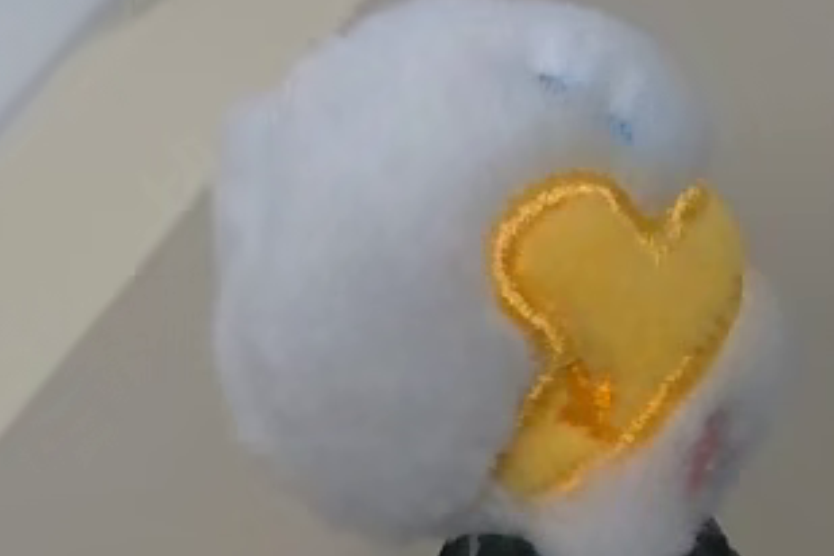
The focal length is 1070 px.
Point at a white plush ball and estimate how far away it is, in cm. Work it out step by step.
Pixel: (481, 333)
Edge pixels: (263, 94), (735, 481)
Size in pixels = √((735 − 263)² + (481 − 94)²) = 610 px
True size ≈ 4.7 cm
Depth = focal length × true size / size in pixels = 1070 × 4.7 / 610 = 8.2 cm
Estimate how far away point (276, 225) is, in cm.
8.0
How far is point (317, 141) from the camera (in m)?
0.079
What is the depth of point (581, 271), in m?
0.077
